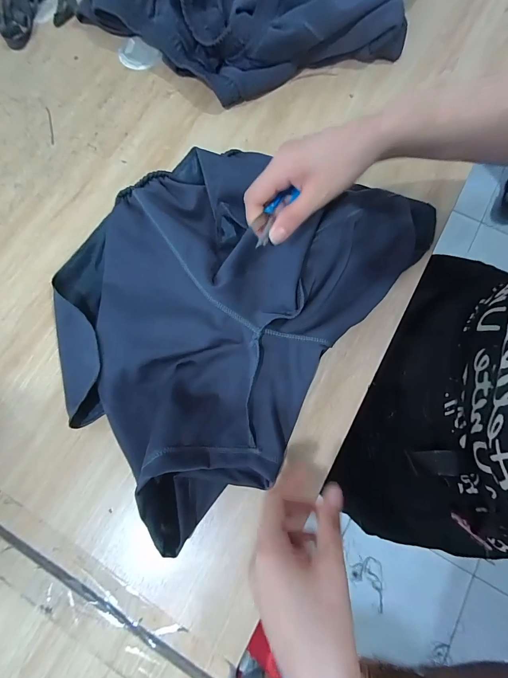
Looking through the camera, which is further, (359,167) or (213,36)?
(213,36)

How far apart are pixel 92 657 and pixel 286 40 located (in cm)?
69.7

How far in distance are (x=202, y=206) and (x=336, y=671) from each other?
407mm

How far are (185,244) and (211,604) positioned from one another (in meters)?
0.363

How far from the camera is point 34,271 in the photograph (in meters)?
0.379

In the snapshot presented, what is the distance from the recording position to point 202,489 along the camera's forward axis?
311 mm

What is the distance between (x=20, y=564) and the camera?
0.306 meters

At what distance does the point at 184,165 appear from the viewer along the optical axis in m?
0.352

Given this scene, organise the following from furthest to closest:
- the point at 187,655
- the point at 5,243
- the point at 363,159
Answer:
the point at 5,243
the point at 187,655
the point at 363,159

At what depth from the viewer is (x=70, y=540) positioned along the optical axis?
1.023ft

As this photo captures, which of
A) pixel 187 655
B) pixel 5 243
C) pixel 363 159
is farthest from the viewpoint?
pixel 5 243

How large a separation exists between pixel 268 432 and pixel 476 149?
331 millimetres

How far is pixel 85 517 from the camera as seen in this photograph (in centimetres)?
31.6

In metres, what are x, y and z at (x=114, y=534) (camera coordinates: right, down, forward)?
(-0.140, 0.195, 0.312)

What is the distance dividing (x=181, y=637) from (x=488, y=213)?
1.559m

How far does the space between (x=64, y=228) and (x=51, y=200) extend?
51 mm

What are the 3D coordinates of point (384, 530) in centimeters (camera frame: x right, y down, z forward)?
(18.0, 26.4, 43.1)

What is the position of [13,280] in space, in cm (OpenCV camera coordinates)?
(-29.1, -7.1, 37.9)

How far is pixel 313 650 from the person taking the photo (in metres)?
0.189

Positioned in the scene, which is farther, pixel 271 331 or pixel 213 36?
pixel 213 36

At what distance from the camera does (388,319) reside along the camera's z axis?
0.358 meters

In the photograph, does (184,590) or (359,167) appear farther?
(184,590)

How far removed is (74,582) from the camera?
30.4cm
